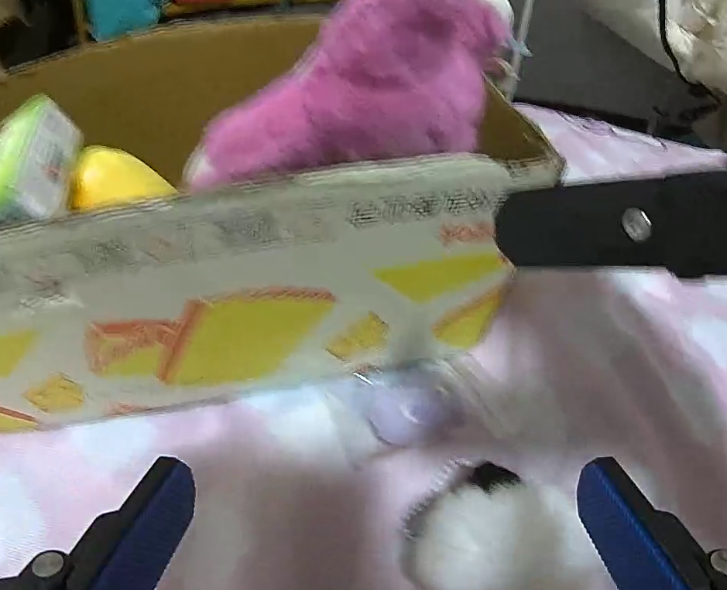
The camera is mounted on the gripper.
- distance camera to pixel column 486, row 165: 14 centimeters
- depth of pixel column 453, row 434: 19 centimeters
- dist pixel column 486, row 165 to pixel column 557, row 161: 3 centimeters
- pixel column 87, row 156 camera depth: 16 centimeters
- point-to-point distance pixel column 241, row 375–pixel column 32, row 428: 11 centimeters
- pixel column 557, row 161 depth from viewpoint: 15 centimeters
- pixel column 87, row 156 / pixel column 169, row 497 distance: 13 centimeters
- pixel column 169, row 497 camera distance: 9 centimeters
